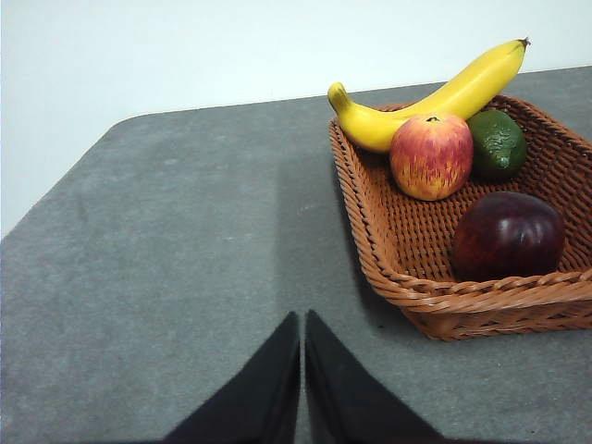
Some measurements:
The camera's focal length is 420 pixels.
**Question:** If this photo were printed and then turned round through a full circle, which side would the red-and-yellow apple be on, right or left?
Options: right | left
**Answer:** right

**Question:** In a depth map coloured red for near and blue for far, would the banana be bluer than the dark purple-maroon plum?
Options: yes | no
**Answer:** yes

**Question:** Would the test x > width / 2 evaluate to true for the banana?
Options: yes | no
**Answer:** yes

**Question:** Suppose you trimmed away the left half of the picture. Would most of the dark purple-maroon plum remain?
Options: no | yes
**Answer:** yes

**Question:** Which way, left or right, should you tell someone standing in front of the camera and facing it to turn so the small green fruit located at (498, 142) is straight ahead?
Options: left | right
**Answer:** left

